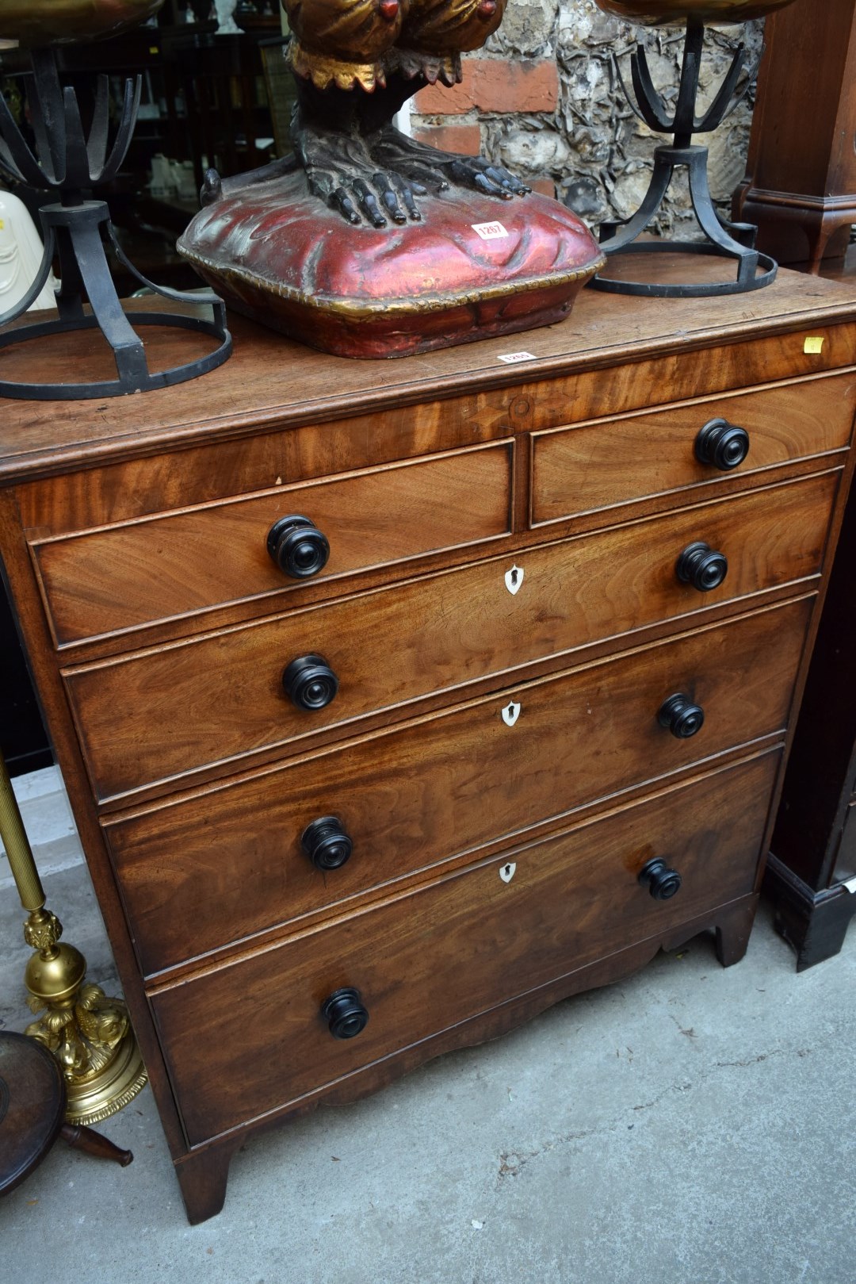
Which one is more distant from the lens: the black wrought iron stand @ (x=697, y=174) or the point at (x=61, y=848)? Answer in a sentence.
Answer:
Seen from the camera, of the black wrought iron stand @ (x=697, y=174) and the point at (x=61, y=848) the further one is the point at (x=61, y=848).
Estimate how far the point at (x=61, y=848) lies from the drawer front @ (x=425, y=633) in the physical scene. I need it in metres. Roughly is fine. Answer in a sentence.
Answer:
The straight-line distance between the drawer front @ (x=425, y=633) and the point at (x=61, y=848) is 1.1 m.
In terms of distance from the camera, does the point at (x=597, y=461) exceed the point at (x=629, y=783)?
Answer:
Nope
What's the z-distance of the drawer front @ (x=425, y=633) from the camera? I need it in metres. Roughly is fine. Answer in a sentence.
Answer:
The distance between the lens and the drawer front @ (x=425, y=633) is 1.6 m.
How far is the point at (x=597, y=461) to the black wrought iron stand @ (x=697, y=174)? I need it in metres. Roughly is fine. Answer in a sentence.
Answer:
A straight line from the point at (x=597, y=461) to the black wrought iron stand @ (x=697, y=174) would be 0.4 m long.
How much distance separates the camera from the point at (x=124, y=392)? I need it in metres. Roughly is fine. Answer in a sentence.
Answer:
The distance between the lens and the point at (x=124, y=392) is 1.5 m.
